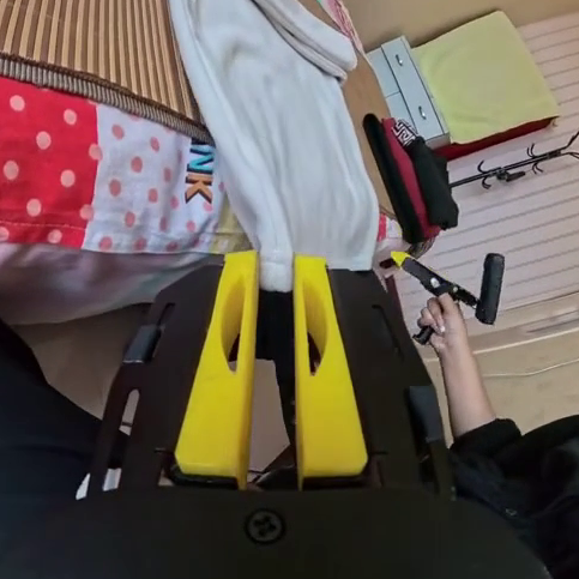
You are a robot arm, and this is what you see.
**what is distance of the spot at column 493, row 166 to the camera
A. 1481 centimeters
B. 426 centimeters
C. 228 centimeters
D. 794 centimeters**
C

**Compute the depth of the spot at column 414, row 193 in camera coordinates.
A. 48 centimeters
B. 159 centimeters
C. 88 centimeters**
C

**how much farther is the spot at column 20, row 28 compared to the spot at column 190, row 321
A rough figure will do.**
2 centimeters.

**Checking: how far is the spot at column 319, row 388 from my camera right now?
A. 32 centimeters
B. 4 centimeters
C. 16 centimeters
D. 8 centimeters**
D

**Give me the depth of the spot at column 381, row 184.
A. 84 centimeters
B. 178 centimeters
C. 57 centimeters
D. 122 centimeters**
A

